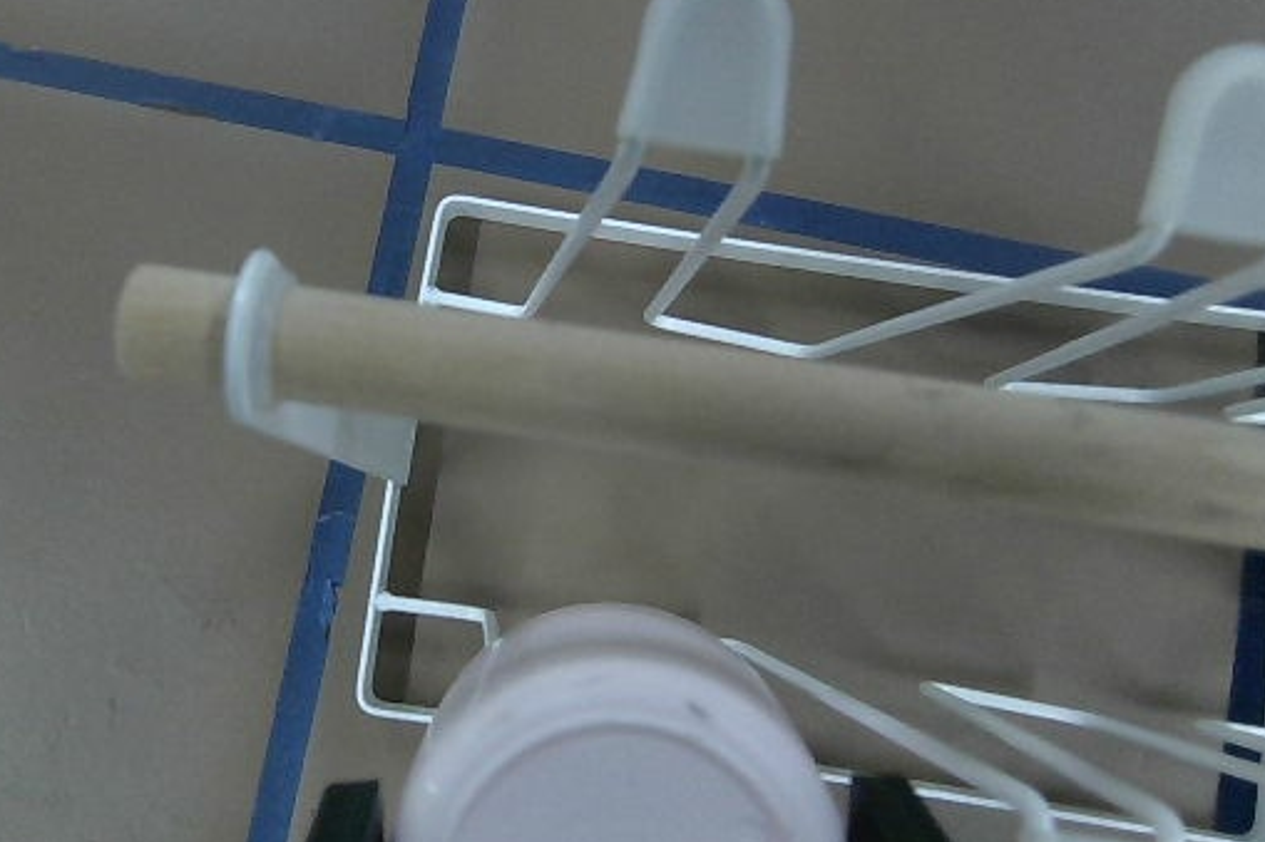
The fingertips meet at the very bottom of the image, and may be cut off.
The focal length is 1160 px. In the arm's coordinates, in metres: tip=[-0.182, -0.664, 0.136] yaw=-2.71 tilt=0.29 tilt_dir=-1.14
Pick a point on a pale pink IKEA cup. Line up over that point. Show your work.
Pale pink IKEA cup: pixel (622, 830)
Where the gripper would land: (611, 835)
Offset right in the picture ≈ 0.001 m
Offset up in the picture ≈ 0.004 m
Picture right, in the arm's axes = (cos(yaw), sin(yaw)) = (cos(-2.71), sin(-2.71)) = (-0.908, -0.418)
Picture up, in the arm's axes = (-sin(yaw), cos(yaw)) = (0.418, -0.908)
Move = offset right · picture right + offset up · picture up = 0.001 · (-0.908, -0.418) + 0.004 · (0.418, -0.908) = (0.001, -0.004) m
Target = tip + move = (-0.182, -0.664) + (0.001, -0.004) = (-0.181, -0.668) m
Distance to move = √(0.001² + (-0.004)²) = 0.004 m
Already lined up (within 0.02 m)? 0.004 < 0.02, so yes
